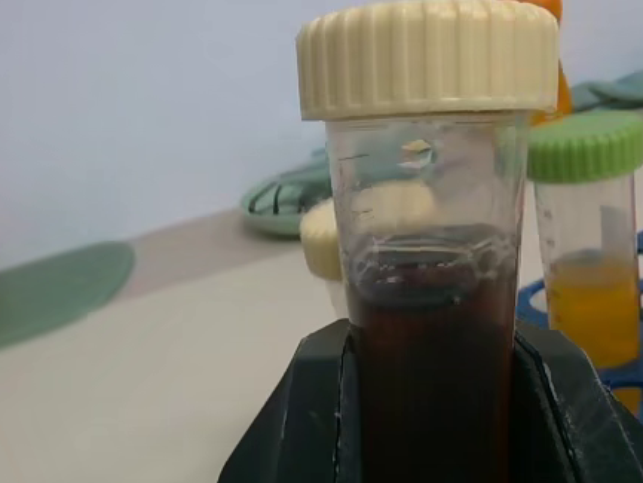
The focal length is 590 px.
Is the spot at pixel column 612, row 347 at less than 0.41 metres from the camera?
Yes
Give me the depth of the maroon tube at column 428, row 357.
It's about 0.075 metres away.
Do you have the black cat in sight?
No
